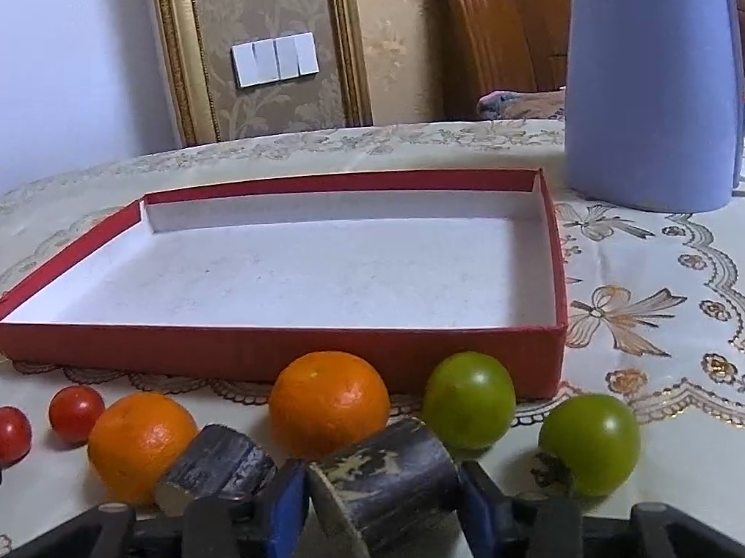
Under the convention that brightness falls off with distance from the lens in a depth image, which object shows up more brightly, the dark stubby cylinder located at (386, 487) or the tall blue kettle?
the dark stubby cylinder

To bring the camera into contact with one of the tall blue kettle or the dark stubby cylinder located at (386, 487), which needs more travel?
the tall blue kettle

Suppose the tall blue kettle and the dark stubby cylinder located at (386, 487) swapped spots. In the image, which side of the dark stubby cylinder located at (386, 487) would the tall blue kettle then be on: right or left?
left

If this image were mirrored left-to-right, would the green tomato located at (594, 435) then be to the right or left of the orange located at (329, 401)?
left

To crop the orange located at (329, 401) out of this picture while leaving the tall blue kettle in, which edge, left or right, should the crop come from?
left

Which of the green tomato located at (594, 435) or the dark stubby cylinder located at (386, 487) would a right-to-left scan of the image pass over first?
the green tomato

